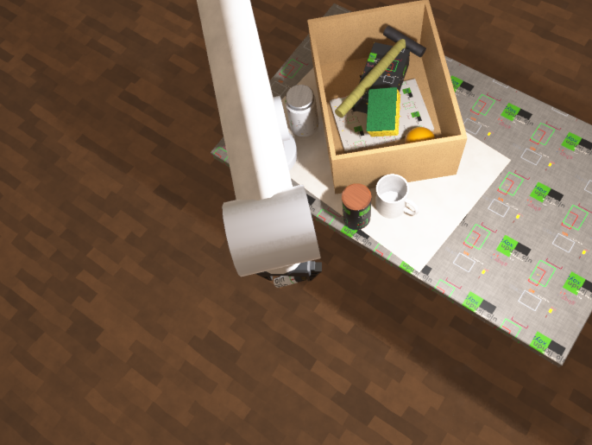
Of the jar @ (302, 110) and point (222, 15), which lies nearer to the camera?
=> Point (222, 15), by the look of it.
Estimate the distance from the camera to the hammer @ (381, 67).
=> Looks like 1.42 meters.
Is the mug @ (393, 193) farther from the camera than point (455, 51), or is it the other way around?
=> Point (455, 51), by depth.
